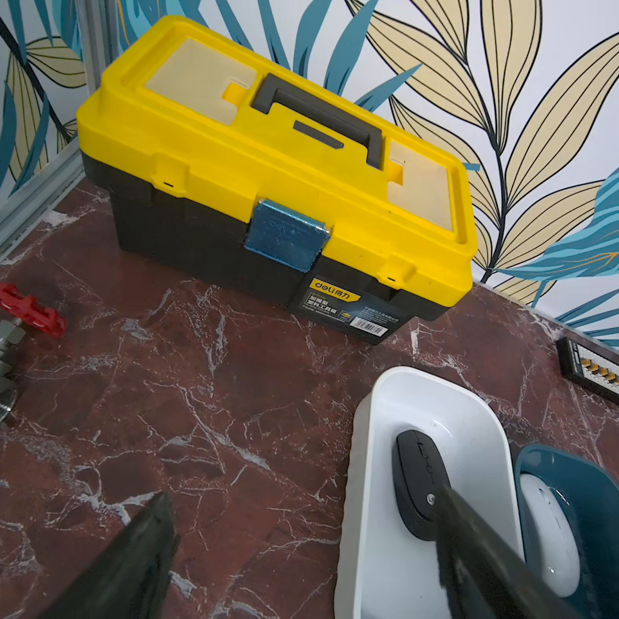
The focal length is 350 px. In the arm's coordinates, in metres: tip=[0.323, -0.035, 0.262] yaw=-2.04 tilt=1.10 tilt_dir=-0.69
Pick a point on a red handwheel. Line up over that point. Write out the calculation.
Red handwheel: pixel (28, 309)
Spot straight below the gripper: (186, 536)
Error right in the picture: about -0.154 m
Error up in the picture: about 0.142 m
Picture right, in the arm's axes = (cos(yaw), sin(yaw)) = (cos(-2.04), sin(-2.04)) = (-0.452, -0.892)
Picture up, in the arm's axes = (-sin(yaw), cos(yaw)) = (0.892, -0.452)
Move = error right * picture right + error up * picture up = -0.154 * (-0.452, -0.892) + 0.142 * (0.892, -0.452) = (0.196, 0.073) m
New position = tip + move = (0.323, -0.035) + (0.196, 0.073) = (0.519, 0.038) m
Distance to move = sqrt(0.196^2 + 0.073^2) = 0.209 m
Lined up to begin with (within 0.02 m)? 0.209 >= 0.02, so no
